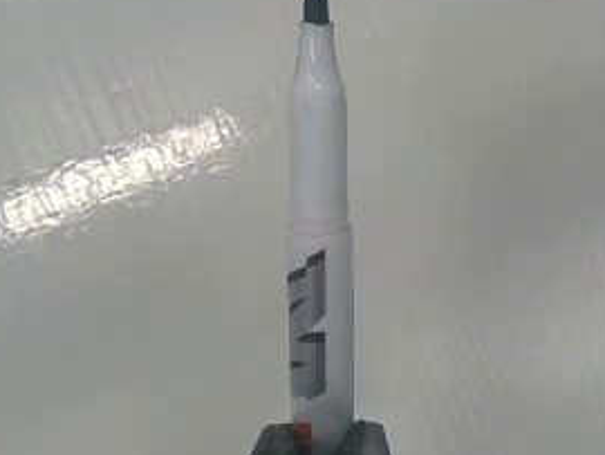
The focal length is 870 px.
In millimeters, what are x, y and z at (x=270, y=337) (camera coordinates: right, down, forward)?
(-8, 29, 230)

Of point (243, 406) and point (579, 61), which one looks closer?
point (579, 61)

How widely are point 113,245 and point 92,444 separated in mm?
56

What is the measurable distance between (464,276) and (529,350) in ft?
0.088

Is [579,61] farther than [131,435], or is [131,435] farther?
[131,435]

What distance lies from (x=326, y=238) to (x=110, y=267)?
0.382 ft

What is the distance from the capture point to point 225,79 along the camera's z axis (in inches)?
8.67

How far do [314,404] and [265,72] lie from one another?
0.355ft

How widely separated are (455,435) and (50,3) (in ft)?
0.494

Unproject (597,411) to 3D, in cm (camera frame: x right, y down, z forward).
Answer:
(7.9, 4.9, 22.6)

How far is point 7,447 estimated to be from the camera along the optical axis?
0.793ft

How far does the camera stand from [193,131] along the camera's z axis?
22.3 cm

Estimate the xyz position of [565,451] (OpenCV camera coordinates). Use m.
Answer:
(0.072, 0.061, 0.228)

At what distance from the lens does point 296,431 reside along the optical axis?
13.5 cm

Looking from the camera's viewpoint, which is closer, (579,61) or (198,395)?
(579,61)

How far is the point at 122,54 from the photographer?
22.1cm

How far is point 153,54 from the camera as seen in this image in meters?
0.221

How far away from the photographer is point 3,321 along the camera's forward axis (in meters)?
0.236

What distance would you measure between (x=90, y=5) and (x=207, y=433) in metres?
0.113

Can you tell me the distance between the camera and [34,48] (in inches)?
8.78

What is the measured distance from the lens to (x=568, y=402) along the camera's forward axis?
0.226m
